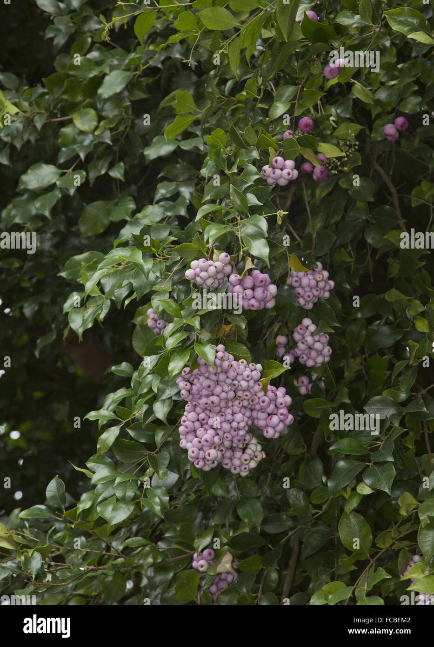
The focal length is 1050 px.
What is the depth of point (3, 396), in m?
2.036
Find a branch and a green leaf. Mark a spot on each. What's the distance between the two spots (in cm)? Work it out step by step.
Branch: at (391, 190), depth: about 157.4 cm
Green leaf: at (39, 177), depth: about 169.2 cm
Offset across the image: about 55.0 cm
Depth offset = 169.2 - 157.4 = 11.8 cm
Distance = sqrt(offset across the image^2 + depth offset^2) = sqrt(55.0^2 + 11.8^2) = 56.3 cm
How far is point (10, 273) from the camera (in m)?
1.938
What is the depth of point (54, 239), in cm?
184.2
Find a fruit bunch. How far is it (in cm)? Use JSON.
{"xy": [228, 413], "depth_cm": 126.8}
